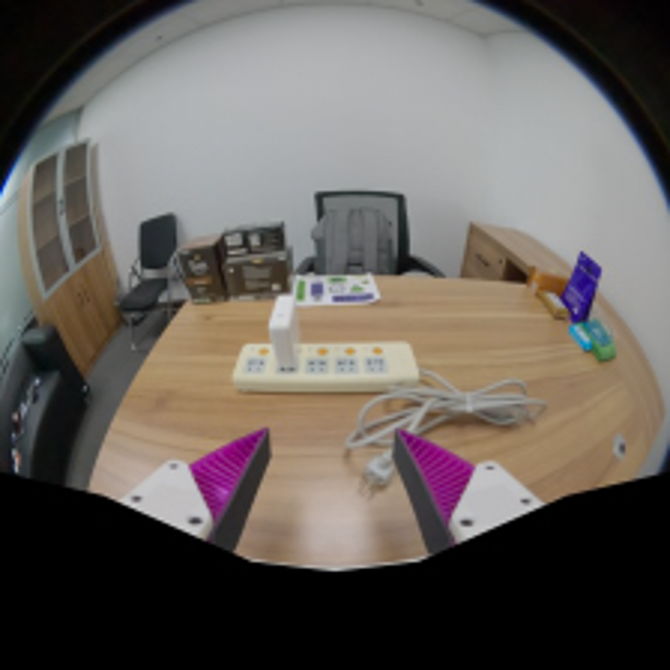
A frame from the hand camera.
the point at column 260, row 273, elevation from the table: 6.6 centimetres
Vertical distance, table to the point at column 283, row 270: 6.8 centimetres
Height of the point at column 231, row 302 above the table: 0.0 centimetres
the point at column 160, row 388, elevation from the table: 0.0 centimetres
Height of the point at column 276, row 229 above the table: 15.8 centimetres
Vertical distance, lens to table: 29.4 centimetres
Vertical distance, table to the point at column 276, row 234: 14.7 centimetres
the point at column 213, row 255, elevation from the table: 12.2 centimetres
